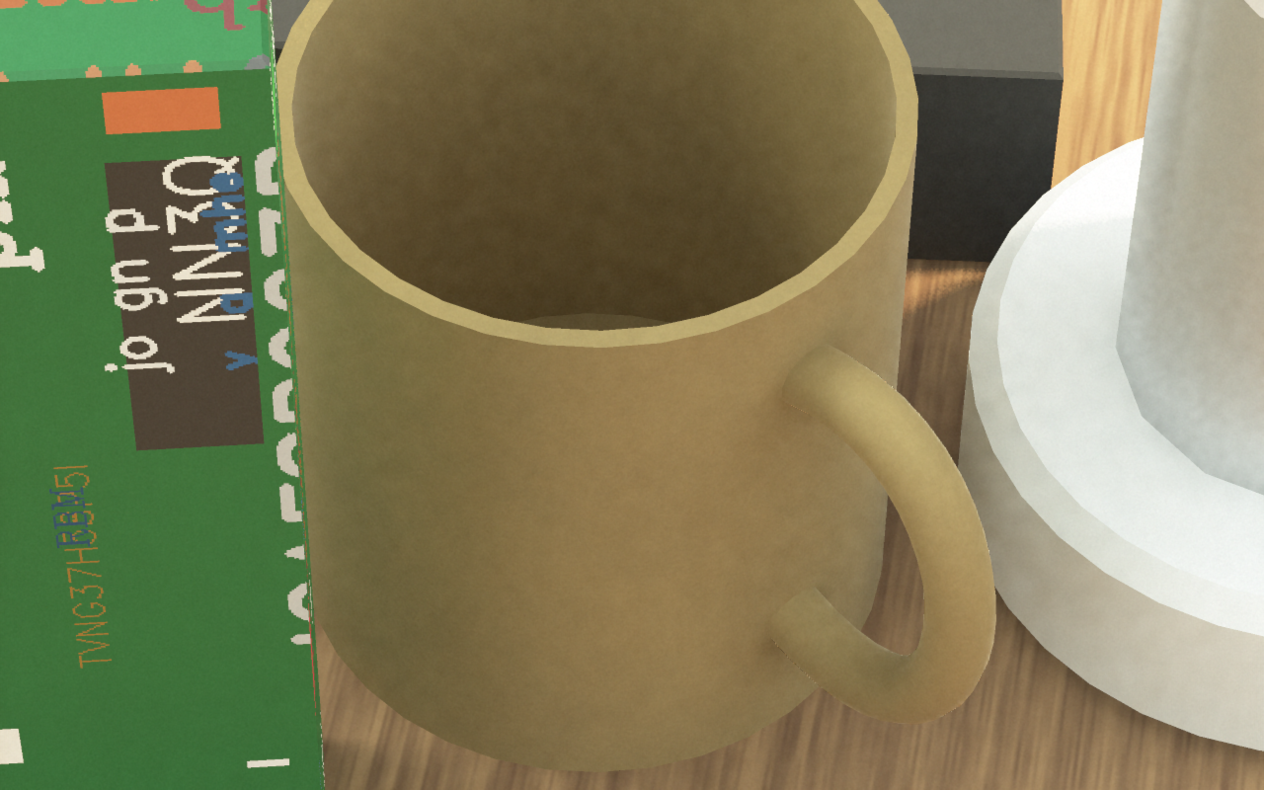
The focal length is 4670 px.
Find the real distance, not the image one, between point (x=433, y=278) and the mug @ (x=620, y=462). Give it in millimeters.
98 millimeters

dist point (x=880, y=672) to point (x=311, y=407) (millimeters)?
90 millimeters

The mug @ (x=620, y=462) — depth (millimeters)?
639 millimeters

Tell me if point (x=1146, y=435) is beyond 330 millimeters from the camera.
yes

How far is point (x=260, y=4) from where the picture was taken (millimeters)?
540 millimeters

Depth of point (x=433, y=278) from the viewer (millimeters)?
727 millimeters

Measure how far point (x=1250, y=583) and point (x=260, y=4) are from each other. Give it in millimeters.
201 millimeters

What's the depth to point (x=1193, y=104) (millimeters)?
641 millimeters

